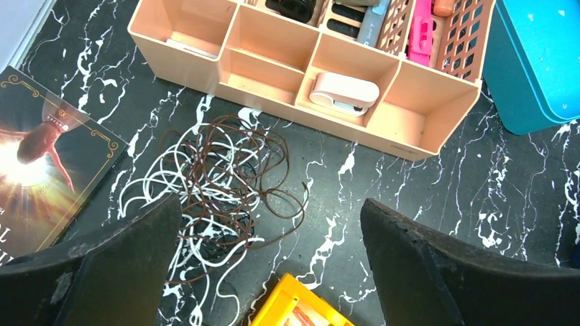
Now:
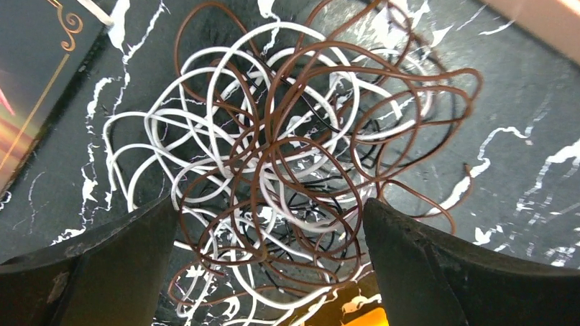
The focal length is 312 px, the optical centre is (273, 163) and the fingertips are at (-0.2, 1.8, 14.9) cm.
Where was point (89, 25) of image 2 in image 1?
[121, 146]
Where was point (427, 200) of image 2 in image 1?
[293, 203]
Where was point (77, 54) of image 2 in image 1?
[113, 159]
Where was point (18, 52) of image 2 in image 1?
[85, 162]
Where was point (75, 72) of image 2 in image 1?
[109, 168]
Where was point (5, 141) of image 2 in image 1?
[64, 209]
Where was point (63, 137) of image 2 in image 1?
[95, 206]
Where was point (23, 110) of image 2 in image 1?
[79, 190]
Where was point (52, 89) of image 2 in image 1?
[97, 177]
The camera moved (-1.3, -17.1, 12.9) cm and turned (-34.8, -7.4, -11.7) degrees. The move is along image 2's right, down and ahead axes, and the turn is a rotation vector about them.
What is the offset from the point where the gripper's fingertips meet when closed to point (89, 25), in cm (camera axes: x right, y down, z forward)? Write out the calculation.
In image 1: (121, 146)
Lens distortion: small
Corrected for the turn = (121, 146) rotated by (34.8, 7.4, 11.7) degrees = (163, -109)
Shift in y = -109 - 25 = -134 px
Pixels from centre = -109 - 163 = -272 px
Depth = (focal length · move down - pixels from centre · move ahead) / shift = (312 · (-17.1) - (-272) · 12.9) / (-134) = (-5335.2 - (-3508.8)) / (-134) = -1826.4 / (-134) = 13.6 cm
Right of the camera ≈ -8.1 cm
Down from the camera ≈ -6.2 cm
From the fingertips = (right, down, depth) - fingertips = (-8.1, -6.2, 13.6) - (-0.2, 1.8, 14.9) = (-7.9, -8.0, -1.3) cm
Between the fingers? no
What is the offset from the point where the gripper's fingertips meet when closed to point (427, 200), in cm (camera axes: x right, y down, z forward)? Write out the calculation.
In image 1: (293, 203)
Lens distortion: small
Corrected for the turn = (293, 203) rotated by (34.8, 7.4, 11.7) degrees = (352, 10)
Shift in y = 10 - 200 = -190 px
Pixels from centre = 10 - 163 = -153 px
Depth = (focal length · move down - pixels from centre · move ahead) / shift = (312 · (-17.1) - (-153) · 12.9) / (-190) = (-5335.2 - (-1973.7)) / (-190) = -3361.5 / (-190) = 17.7 cm
Right of the camera ≈ 8.9 cm
Down from the camera ≈ 2.1 cm
From the fingertips = (right, down, depth) - fingertips = (8.9, 2.1, 17.7) - (-0.2, 1.8, 14.9) = (9.1, 0.3, 2.8) cm
Between the fingers? no
